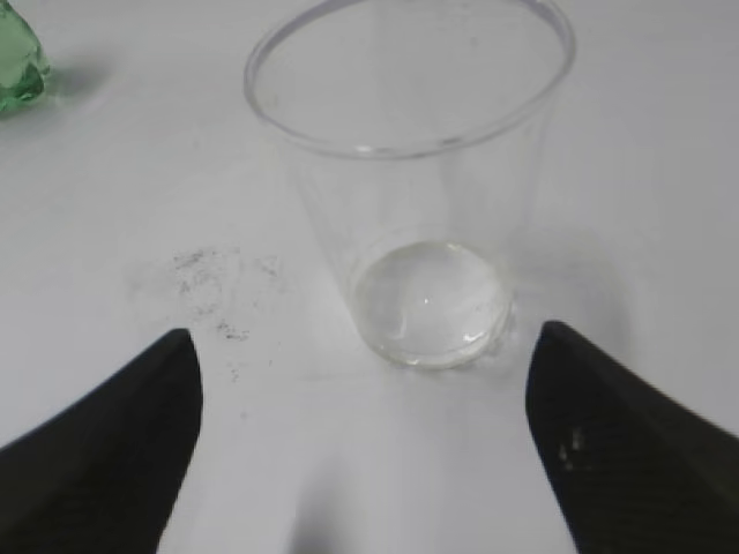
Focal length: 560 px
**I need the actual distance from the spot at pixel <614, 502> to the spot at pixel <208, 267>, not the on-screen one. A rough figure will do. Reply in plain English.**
Straight line: 167 mm.

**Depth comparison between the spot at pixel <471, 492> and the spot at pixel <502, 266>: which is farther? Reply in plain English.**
The spot at pixel <502, 266> sits farther back.

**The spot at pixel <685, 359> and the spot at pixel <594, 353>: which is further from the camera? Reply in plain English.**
The spot at pixel <685, 359> is farther.

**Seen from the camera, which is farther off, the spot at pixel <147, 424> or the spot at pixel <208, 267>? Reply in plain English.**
That would be the spot at pixel <208, 267>.

